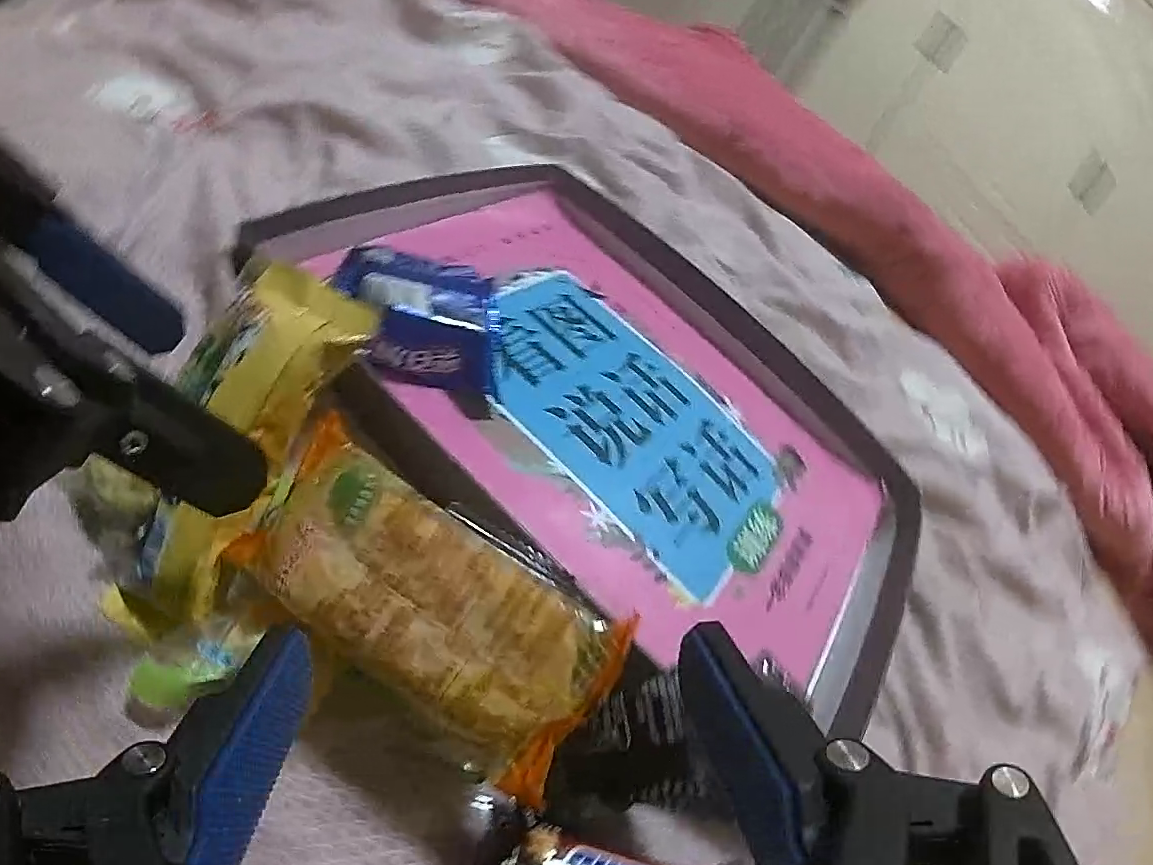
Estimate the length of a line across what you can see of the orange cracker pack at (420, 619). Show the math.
Real span ≈ 4.1 cm
Opposite edges: (377, 681), (481, 535)
Apparent span = √((481 − 377)² + (681 − 535)²) = 179 px
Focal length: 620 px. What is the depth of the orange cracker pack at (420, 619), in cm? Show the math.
Depth = focal length × real span ÷ apparent span = 620 × 4.1 ÷ 179 = 14.2 cm
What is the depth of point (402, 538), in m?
0.140
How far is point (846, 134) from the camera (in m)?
1.954
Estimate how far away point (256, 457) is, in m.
0.120
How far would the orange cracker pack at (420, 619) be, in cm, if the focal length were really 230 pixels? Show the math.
Depth = focal length × real span ÷ apparent span = 230 × 4.1 ÷ 179 = 5.3 cm
